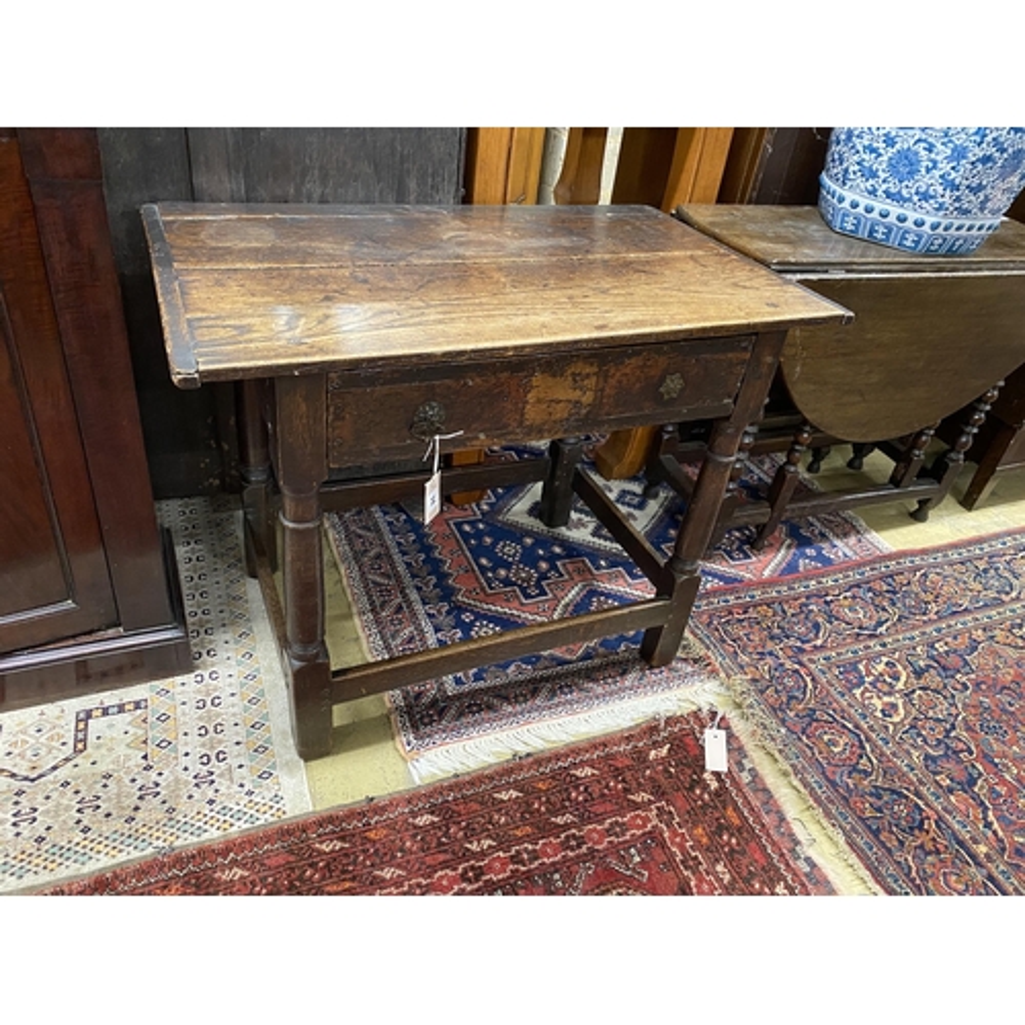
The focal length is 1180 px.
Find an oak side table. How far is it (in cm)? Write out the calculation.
Location: (470, 376)
Opposite edges: (181, 382), (845, 314)
Span in the image = √((845 − 181)² + (382 − 314)²) = 667 px
Physical span ≈ 83.3 cm
Distance from the camera = focal length × physical span / span in the image = 1180 × 83.3 / 667 = 147.4 cm
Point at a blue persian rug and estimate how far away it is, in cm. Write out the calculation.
Location: (542, 587)
Opposite edges: (365, 644), (882, 550)
Span in the image = √((882 − 365)² + (644 − 550)²) = 525 px
Physical span ≈ 88.7 cm
Distance from the camera = focal length × physical span / span in the image = 1180 × 88.7 / 525 = 199.4 cm
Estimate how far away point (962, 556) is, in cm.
231.4
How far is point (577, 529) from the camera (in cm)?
220.3
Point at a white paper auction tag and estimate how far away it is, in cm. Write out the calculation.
Location: (435, 478)
Opposite edges: (425, 523), (441, 435)
Span in the image = √((441 − 425)² + (523 − 435)²) = 89 px
Physical span ≈ 11.3 cm
Distance from the camera = focal length × physical span / span in the image = 1180 × 11.3 / 89 = 149.8 cm
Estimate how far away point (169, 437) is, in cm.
201.3
